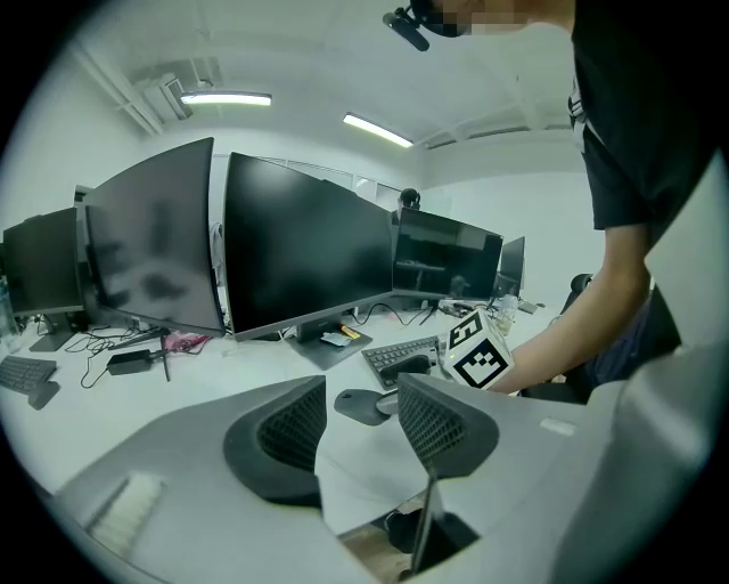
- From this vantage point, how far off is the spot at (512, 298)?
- 618 mm
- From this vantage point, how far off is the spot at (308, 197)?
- 332 mm
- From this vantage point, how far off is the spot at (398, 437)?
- 233 mm
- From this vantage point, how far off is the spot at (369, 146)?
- 2744 mm
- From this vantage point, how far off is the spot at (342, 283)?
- 438 mm
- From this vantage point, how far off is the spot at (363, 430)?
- 243 mm
